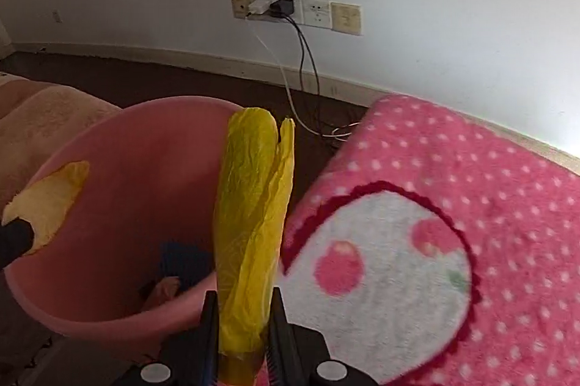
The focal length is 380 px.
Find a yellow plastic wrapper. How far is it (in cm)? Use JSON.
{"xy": [253, 221], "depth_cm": 11.3}
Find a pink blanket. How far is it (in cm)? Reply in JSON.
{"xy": [522, 251], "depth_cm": 19.1}
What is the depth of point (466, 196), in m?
0.224
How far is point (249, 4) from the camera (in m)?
1.050
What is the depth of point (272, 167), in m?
0.122
